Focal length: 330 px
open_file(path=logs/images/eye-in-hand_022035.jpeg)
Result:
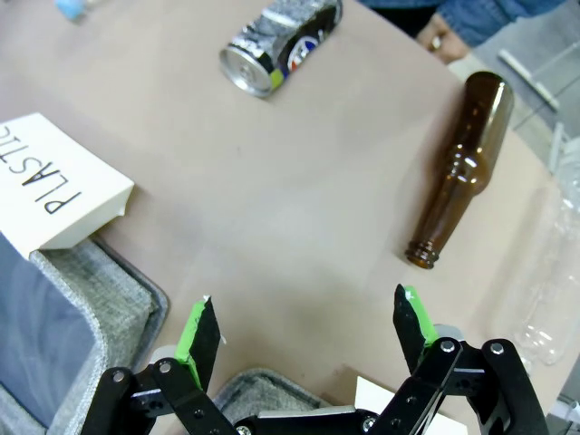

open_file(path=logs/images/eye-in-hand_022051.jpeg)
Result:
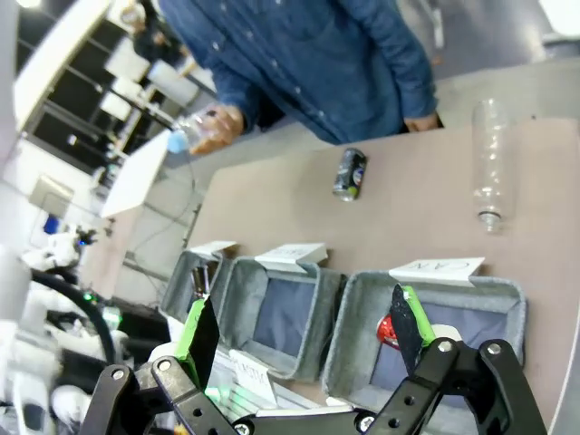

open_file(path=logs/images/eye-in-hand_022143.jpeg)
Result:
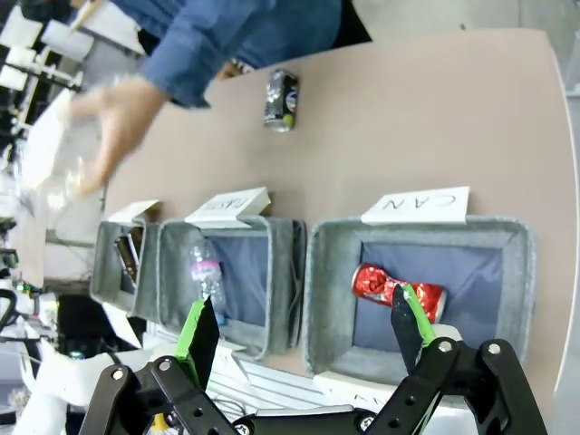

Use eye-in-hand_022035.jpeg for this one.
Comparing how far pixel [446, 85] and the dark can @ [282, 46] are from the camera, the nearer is the dark can @ [282, 46].
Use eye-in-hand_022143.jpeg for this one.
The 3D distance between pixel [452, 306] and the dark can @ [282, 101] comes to 44.8 cm.
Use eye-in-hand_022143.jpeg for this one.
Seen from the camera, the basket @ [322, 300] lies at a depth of 45.9 cm.
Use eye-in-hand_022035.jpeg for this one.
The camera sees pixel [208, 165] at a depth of 24.9 cm.
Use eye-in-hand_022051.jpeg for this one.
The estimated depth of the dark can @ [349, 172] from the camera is 72.0 cm.
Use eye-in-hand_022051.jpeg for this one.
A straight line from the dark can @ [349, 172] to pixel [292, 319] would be 34.8 cm long.
